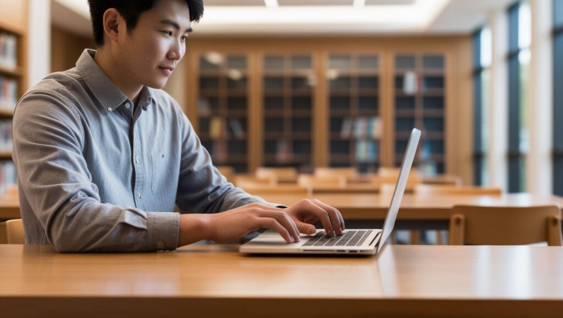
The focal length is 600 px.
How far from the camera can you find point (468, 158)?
29.8 feet

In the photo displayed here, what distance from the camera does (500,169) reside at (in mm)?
7762

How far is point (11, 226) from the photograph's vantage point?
1479 millimetres

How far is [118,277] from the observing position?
879mm

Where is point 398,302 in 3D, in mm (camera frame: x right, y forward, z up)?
(144, 744, -177)

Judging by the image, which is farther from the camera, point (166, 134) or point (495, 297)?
point (166, 134)

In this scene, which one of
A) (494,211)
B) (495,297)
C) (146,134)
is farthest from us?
(494,211)

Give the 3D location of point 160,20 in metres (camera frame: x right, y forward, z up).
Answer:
(-0.26, 1.30, 0.30)

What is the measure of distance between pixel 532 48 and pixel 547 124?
2.61 feet

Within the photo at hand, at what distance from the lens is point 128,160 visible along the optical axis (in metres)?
1.41

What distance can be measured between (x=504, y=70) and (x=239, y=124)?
393cm

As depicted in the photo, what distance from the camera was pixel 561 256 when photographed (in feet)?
3.48

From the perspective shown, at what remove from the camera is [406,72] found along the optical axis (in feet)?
29.7

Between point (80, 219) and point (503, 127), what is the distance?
7.41 m

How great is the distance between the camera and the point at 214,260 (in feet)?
3.36

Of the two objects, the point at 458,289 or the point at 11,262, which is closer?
the point at 458,289

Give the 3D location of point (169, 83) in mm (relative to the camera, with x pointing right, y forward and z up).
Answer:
(-1785, 9648, 1202)

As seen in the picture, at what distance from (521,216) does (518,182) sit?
17.8 feet

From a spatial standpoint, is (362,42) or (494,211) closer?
(494,211)

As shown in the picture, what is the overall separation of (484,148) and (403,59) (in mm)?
1767

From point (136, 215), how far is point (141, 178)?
1.13ft

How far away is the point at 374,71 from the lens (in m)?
9.12

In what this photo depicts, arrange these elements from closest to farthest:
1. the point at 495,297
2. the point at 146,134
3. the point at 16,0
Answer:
the point at 495,297 → the point at 146,134 → the point at 16,0
